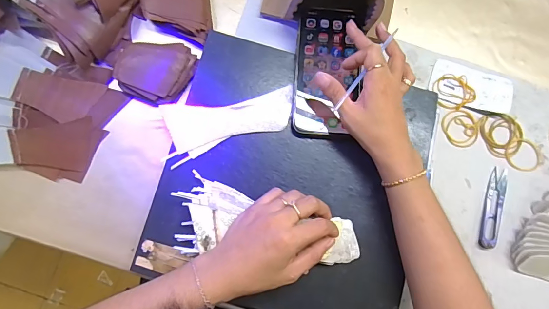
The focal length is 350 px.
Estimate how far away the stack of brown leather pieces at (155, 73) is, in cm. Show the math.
Edge pixels: (112, 73), (194, 73)
Physical size across the view ~ 10.2 cm
Size in pixels = 194 - 112 = 82 px
Depth = focal length * physical size / size in pixels = 350 * 10.2 / 82 = 43.5 cm
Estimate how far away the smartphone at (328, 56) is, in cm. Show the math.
Edge pixels: (330, 9), (323, 135)
Physical size across the view ~ 15.4 cm
Size in pixels = sqrt((330 - 323)**2 + (135 - 9)**2) = 126 px
Depth = focal length * physical size / size in pixels = 350 * 15.4 / 126 = 42.8 cm
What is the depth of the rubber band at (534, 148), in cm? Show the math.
Edge pixels: (516, 141), (538, 167)
Physical size across the view ~ 4.3 cm
Size in pixels = sqrt((538 - 516)**2 + (167 - 141)**2) = 34 px
Depth = focal length * physical size / size in pixels = 350 * 4.3 / 34 = 44.3 cm
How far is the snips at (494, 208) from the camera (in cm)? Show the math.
Edge pixels: (497, 167), (483, 248)
Physical size across the view ~ 10.3 cm
Size in pixels = sqrt((497 - 483)**2 + (248 - 167)**2) = 82 px
Depth = focal length * physical size / size in pixels = 350 * 10.3 / 82 = 44.0 cm
